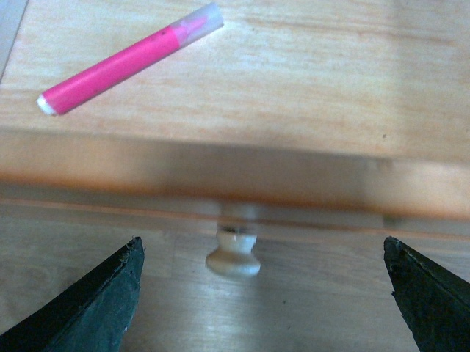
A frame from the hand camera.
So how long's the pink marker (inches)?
Approximately 5.1 inches.
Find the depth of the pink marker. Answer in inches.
Approximately 7.0 inches.
